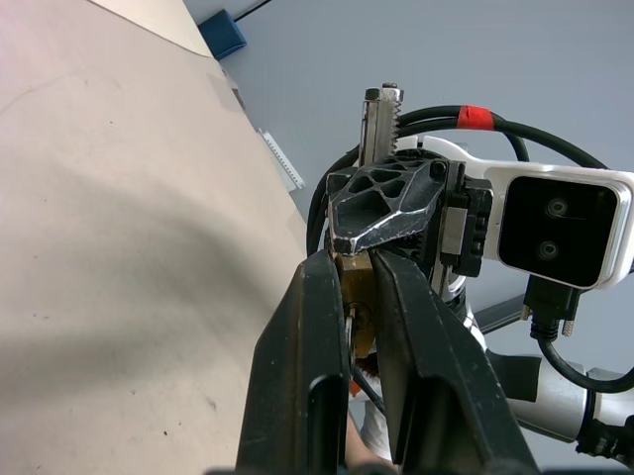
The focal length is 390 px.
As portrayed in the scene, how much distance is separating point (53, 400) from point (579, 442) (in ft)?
1.21

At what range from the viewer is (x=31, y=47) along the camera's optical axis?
0.20m

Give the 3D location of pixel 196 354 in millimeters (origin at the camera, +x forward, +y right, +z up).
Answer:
(212, -66, -63)

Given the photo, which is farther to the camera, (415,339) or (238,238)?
(238,238)

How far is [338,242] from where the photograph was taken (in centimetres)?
9.4

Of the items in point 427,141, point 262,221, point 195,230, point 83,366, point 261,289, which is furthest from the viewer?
point 262,221

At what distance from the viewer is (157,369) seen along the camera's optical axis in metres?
0.18

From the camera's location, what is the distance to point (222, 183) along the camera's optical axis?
365 millimetres

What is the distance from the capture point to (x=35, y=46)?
0.672 ft

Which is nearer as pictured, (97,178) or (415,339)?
(415,339)

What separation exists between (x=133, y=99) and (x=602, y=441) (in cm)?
44.0

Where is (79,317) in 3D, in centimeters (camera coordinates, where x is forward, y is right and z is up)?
(15.3, -9.5, -3.1)

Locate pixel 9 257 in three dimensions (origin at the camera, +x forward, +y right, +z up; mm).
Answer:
(137, -110, -7)

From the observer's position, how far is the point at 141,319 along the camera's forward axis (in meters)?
0.18

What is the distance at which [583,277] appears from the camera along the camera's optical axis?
14.8cm

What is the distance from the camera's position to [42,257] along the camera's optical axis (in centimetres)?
14.9

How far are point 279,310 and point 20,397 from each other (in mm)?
103

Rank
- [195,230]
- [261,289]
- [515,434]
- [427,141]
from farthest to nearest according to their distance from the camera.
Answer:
[261,289]
[195,230]
[427,141]
[515,434]

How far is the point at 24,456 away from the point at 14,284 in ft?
0.18

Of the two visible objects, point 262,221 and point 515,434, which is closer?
point 515,434

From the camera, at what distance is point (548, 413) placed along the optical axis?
1.042ft

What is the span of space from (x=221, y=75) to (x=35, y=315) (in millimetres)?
526

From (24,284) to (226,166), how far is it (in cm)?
27.5
